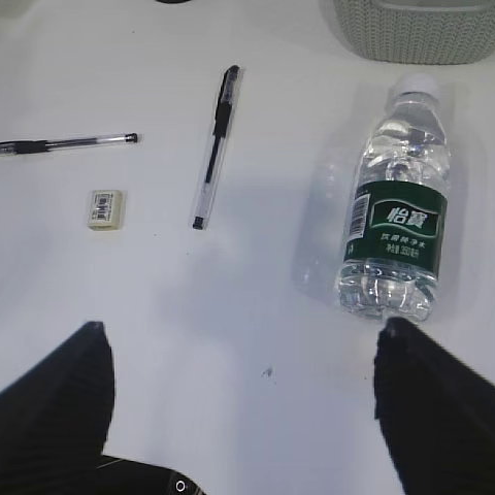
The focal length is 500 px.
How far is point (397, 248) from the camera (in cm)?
30.8
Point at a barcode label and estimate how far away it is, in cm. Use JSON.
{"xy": [359, 213], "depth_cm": 33.2}
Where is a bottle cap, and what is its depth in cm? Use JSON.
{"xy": [414, 83], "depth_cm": 36.1}
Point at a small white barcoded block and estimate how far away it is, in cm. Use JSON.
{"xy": [104, 217], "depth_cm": 41.0}
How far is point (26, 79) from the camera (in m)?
0.494
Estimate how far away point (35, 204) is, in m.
0.442
